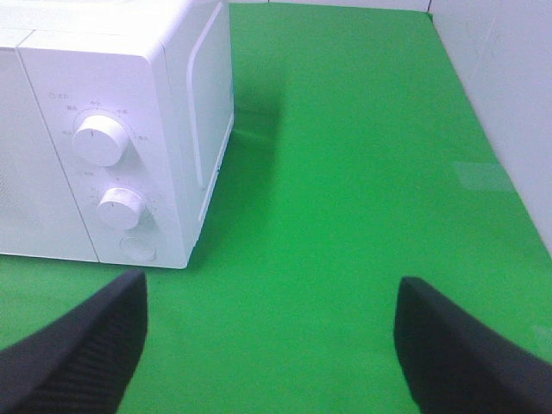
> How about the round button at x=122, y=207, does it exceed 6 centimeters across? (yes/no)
no
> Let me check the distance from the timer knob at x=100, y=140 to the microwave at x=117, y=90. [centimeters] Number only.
3.9
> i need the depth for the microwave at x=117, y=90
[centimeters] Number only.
30.5
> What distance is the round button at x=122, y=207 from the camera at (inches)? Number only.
14.2
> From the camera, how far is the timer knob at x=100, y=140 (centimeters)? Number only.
31.6
